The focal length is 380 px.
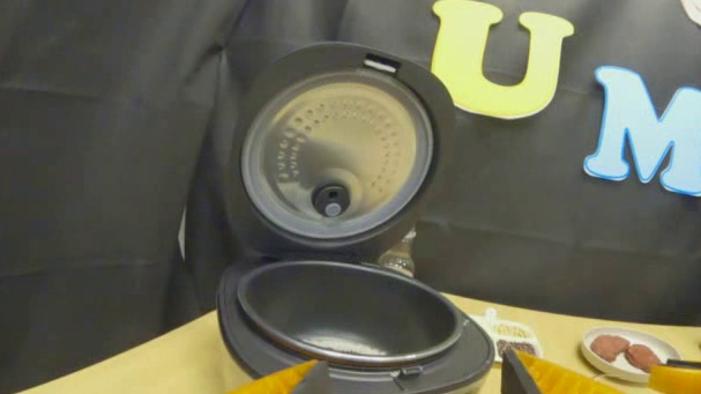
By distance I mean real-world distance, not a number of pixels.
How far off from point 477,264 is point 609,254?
341 millimetres

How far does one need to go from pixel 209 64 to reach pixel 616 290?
1.252m

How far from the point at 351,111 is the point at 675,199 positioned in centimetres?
85.5

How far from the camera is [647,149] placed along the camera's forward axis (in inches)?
26.59

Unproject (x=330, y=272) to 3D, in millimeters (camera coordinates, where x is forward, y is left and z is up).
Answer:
(427, 25, -100)

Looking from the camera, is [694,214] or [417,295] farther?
[694,214]

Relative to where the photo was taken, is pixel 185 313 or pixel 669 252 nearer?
pixel 669 252

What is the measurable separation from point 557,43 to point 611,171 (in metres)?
0.386

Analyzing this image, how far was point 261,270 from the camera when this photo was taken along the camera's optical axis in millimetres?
356

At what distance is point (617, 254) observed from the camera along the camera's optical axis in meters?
0.727

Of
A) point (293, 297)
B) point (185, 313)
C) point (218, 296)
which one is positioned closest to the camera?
point (218, 296)

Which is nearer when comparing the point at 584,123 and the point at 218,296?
the point at 218,296

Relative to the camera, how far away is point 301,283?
15.79 inches

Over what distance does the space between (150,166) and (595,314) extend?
1177mm

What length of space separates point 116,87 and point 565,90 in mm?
1032

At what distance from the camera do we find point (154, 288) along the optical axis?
806mm

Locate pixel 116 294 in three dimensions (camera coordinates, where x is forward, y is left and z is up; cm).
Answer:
(70.9, 55.8, -25.3)

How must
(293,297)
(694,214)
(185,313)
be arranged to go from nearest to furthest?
1. (293,297)
2. (694,214)
3. (185,313)

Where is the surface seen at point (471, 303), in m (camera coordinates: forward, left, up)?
(0.764, -0.263, -0.274)

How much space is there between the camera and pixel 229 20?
883mm

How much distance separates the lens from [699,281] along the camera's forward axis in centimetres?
64.6

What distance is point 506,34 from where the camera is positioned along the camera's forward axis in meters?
0.775

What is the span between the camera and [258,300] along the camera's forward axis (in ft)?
1.092
